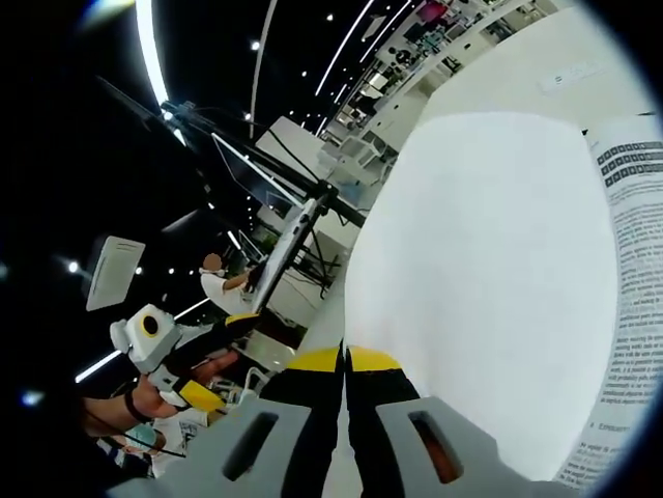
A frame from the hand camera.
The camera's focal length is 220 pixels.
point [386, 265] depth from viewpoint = 0.305 m
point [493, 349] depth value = 0.105 m
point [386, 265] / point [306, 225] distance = 0.166 m
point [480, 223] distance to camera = 0.179 m
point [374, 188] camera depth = 3.429 m
